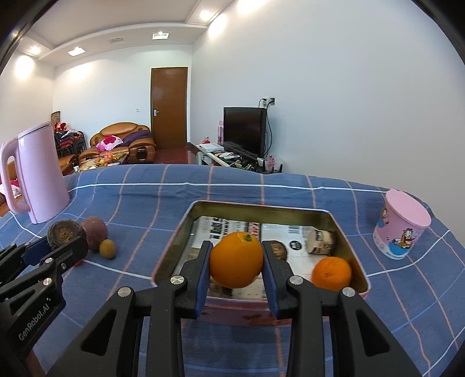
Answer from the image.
> Image question: is the yellow-brown round fruit @ 107,249 up or down from the checked blue cloth @ 160,189?
down
> To reach the yellow-brown round fruit @ 107,249, does the orange @ 236,258 need to go left or right, judging by the image?
left
> Seen from the wrist camera, is moving the checked blue cloth @ 160,189 toward the orange @ 236,258 a move to the right or to the left?
right
> Do you think the orange @ 236,258 is narrow enough for the gripper fingers if they open to 2.2 in?
yes
> which direction in depth does the yellow-brown round fruit @ 107,249 travel to get to the checked blue cloth @ 160,189: farther from the camera or closer to it?
farther
